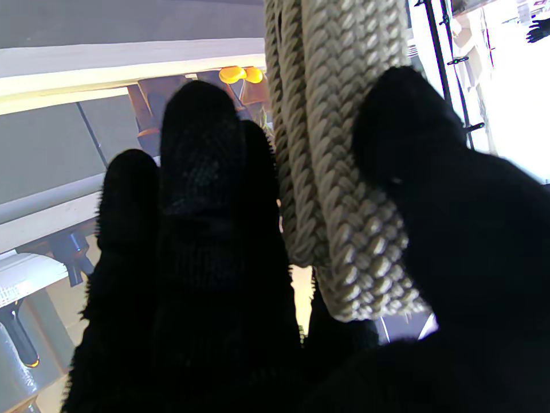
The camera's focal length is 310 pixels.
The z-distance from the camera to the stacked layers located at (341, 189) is 86 mm.
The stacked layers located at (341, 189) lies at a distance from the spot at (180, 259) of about 46 mm.
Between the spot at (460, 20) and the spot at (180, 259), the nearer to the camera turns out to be the spot at (180, 259).
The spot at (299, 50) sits 93 mm from the camera.
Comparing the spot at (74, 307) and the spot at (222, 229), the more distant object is the spot at (74, 307).
